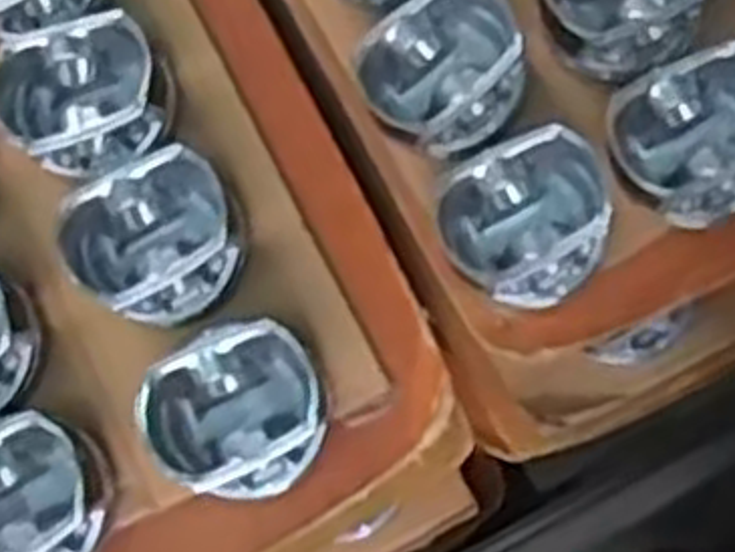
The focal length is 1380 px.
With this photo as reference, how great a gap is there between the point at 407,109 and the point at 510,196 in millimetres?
71

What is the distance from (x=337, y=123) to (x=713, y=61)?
17.4 cm

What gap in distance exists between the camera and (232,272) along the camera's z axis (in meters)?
0.611

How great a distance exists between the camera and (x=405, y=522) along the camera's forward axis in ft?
2.309

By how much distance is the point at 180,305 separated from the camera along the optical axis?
1.983ft

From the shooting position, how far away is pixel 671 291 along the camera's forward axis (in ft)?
2.066

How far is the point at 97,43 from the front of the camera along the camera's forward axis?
0.617 meters

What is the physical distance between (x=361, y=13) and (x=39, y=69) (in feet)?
0.520

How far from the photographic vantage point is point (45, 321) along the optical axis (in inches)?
24.29

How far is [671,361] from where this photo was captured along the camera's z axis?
671mm

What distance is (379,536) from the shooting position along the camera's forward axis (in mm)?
701

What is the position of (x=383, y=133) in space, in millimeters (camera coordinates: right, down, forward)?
(8, -67, 647)

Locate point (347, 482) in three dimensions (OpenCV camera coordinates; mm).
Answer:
(-9, 90, 605)

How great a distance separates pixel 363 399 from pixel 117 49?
0.193 meters

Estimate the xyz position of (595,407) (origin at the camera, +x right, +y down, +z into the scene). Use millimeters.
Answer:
(110, 64, 673)

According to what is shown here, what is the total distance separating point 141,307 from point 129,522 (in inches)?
3.72

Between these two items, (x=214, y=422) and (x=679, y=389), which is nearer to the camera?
(x=214, y=422)

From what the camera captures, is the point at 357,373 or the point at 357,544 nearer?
the point at 357,373

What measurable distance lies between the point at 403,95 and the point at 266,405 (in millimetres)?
160

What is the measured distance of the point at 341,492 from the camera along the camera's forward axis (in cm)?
60.5
